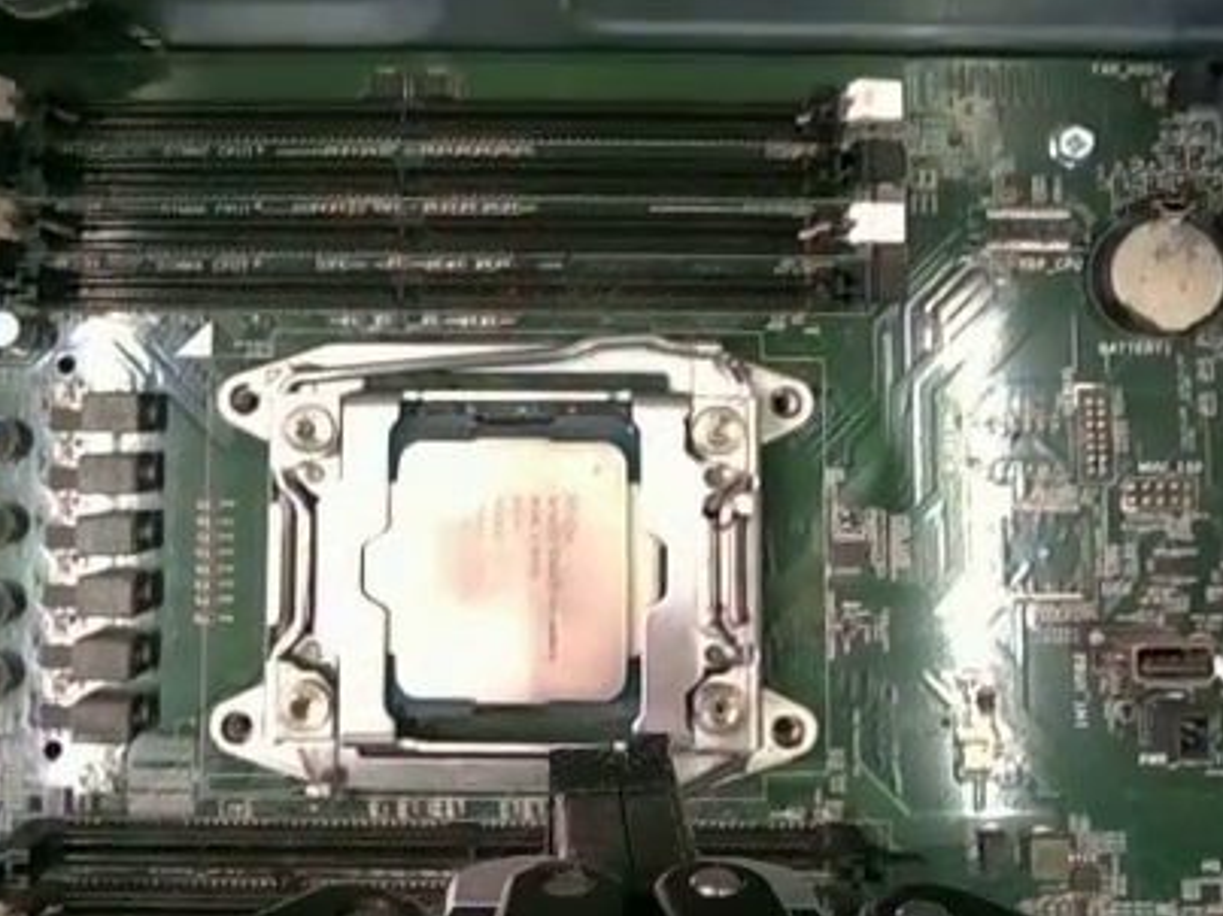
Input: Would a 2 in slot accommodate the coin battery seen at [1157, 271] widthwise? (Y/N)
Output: Y
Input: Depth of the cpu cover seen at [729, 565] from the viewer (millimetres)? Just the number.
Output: 202
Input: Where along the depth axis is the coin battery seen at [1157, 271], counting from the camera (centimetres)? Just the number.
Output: 20.7
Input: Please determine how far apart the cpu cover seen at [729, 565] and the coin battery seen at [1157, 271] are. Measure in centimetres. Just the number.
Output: 9.0
